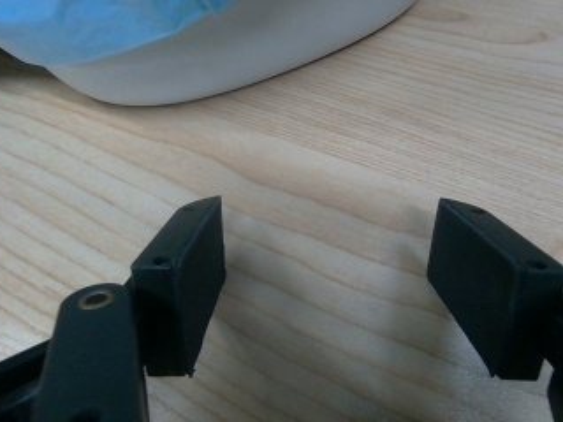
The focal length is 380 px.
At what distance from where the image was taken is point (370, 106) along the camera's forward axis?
0.14 metres

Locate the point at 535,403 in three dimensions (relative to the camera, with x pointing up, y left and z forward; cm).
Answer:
(-4.7, -6.1, 9.0)

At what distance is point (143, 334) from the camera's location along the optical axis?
0.217 feet

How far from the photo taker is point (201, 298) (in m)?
0.08

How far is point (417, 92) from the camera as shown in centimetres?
14.2

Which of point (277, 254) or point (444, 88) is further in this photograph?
point (444, 88)

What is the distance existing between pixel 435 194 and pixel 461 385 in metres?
0.06

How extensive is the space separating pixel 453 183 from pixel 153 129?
10.3 cm

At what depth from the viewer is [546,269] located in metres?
0.06

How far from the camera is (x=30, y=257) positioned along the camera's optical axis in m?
0.11

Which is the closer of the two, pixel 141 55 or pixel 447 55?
pixel 141 55

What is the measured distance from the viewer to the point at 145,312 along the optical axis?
6.7 cm

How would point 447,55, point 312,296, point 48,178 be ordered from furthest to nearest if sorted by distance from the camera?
point 447,55, point 48,178, point 312,296

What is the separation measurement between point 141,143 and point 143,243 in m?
0.04

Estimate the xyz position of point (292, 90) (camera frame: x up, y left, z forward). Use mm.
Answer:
(45, -4, 144)

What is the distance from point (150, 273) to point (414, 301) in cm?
7.2

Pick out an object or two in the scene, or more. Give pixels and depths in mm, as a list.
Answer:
- bin (254, 53): 124 mm

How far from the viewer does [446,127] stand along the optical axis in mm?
134
